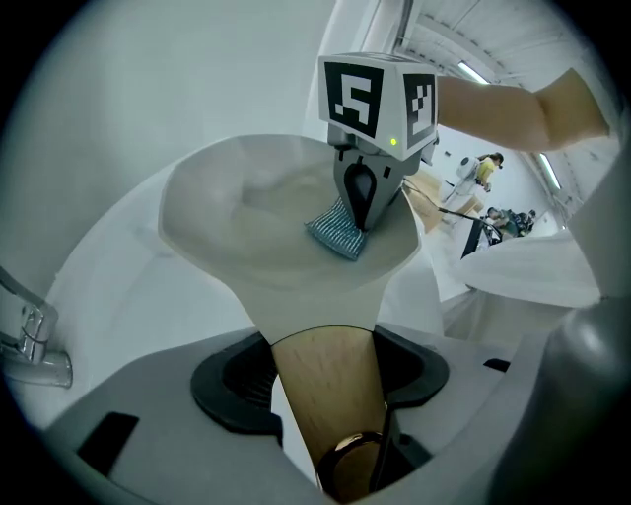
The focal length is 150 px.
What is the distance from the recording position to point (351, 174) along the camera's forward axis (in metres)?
0.172

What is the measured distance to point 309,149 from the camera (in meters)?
0.258

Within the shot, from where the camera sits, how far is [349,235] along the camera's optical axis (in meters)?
0.207

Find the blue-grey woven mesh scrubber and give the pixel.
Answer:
(337,234)

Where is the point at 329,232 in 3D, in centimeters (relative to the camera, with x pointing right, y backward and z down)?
(1.6, -20.7, -2.9)

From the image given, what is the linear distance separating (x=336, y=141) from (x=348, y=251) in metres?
0.132

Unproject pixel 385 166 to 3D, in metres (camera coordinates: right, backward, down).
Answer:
(0.068, -0.130, -0.088)

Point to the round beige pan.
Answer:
[262, 232]

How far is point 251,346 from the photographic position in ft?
0.228

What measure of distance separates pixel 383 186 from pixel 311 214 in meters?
0.125

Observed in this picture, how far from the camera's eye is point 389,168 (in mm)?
131

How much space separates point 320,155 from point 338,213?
14.1cm

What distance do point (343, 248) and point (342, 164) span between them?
108 millimetres

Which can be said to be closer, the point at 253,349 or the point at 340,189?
the point at 253,349

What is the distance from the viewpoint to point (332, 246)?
20.4 cm

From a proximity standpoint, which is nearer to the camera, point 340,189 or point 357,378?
point 357,378

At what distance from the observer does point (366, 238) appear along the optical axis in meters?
0.209

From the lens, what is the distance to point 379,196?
15.7cm
